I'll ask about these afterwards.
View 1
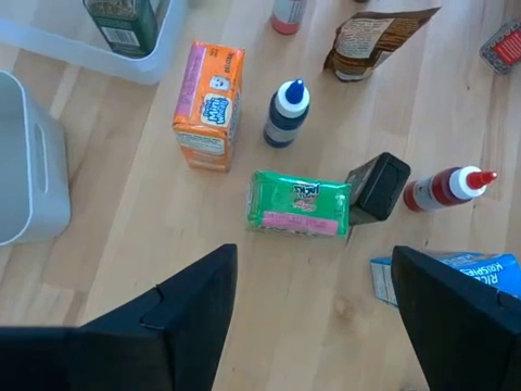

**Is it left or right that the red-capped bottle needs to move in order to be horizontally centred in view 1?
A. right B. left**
B. left

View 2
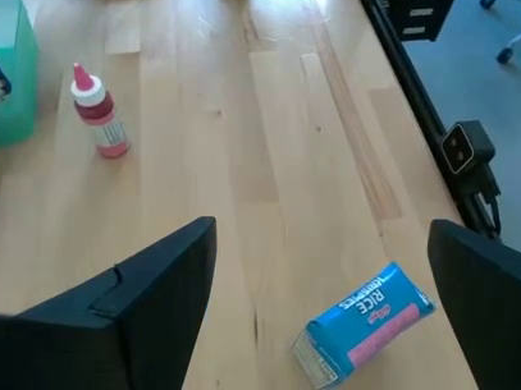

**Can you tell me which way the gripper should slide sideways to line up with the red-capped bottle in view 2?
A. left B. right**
A. left

